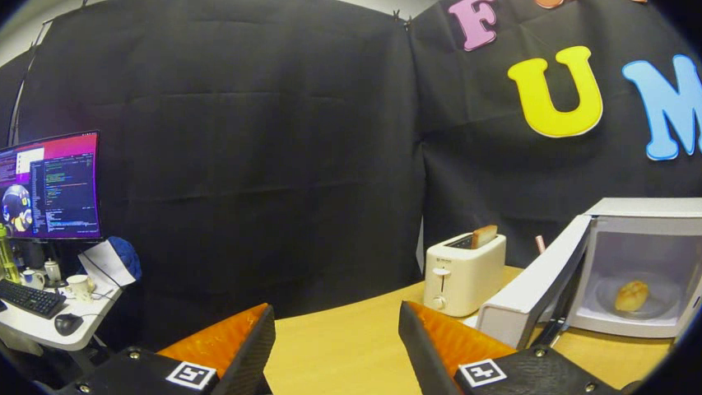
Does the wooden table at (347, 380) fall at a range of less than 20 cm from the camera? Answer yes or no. no
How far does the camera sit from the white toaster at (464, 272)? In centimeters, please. around 44 cm
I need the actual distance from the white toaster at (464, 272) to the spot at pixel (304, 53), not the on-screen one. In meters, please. around 0.92 m
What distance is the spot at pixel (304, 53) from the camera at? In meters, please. around 0.83 m
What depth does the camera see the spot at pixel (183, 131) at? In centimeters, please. around 66 cm
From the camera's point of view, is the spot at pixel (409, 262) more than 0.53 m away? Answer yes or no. yes
